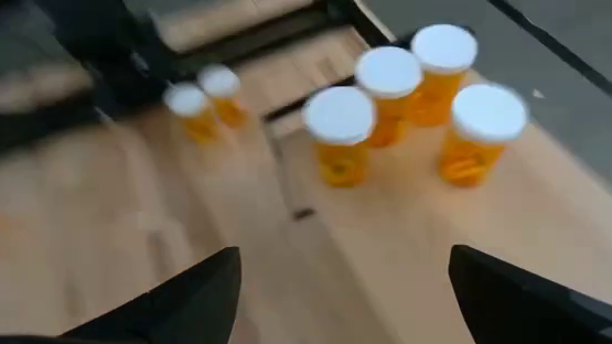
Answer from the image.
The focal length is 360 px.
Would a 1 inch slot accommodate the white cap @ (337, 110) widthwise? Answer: nope
